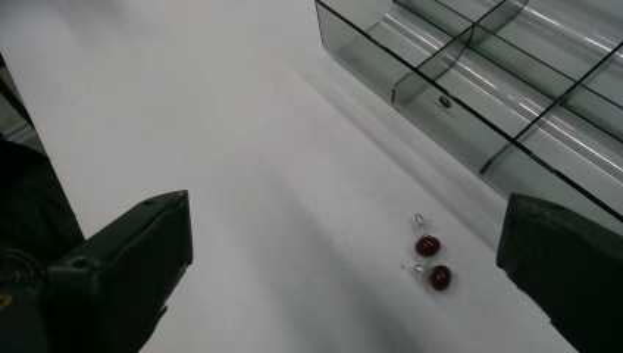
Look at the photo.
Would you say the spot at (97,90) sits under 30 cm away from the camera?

Yes

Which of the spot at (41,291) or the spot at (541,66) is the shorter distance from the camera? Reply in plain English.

The spot at (41,291) is closer to the camera.

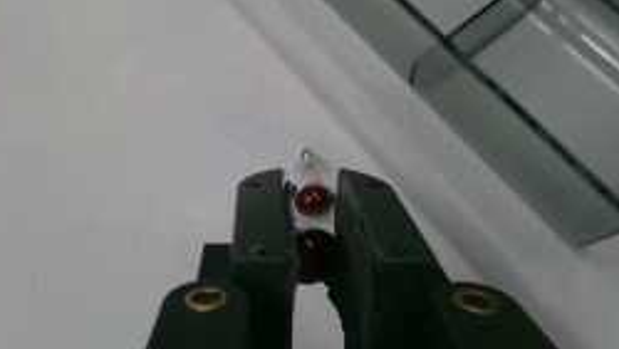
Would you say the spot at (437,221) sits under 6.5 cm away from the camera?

No

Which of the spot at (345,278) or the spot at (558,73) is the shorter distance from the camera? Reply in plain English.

The spot at (345,278) is closer to the camera.

